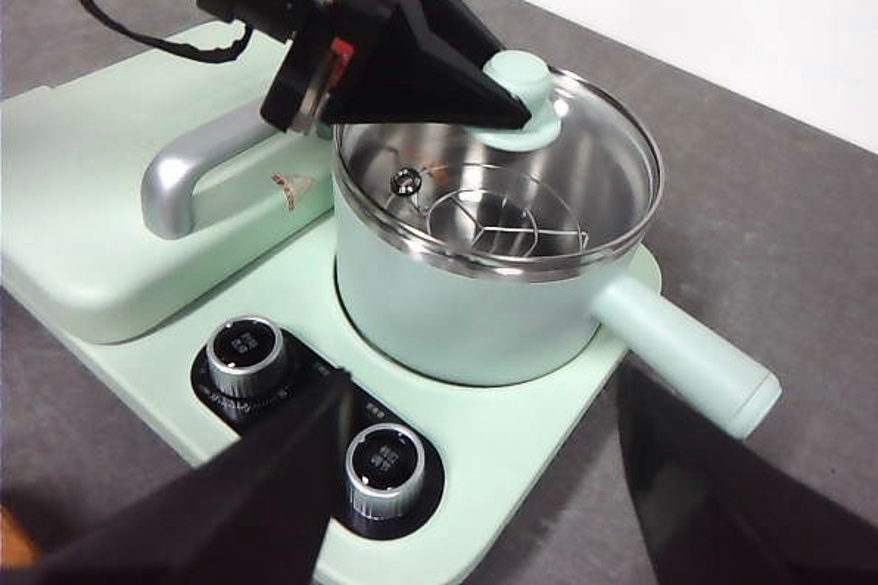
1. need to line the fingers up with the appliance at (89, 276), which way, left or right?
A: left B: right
A
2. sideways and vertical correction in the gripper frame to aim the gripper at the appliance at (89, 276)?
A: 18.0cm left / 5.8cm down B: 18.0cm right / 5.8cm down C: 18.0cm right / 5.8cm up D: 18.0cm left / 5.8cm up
A
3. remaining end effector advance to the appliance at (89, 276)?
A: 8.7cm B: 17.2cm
B
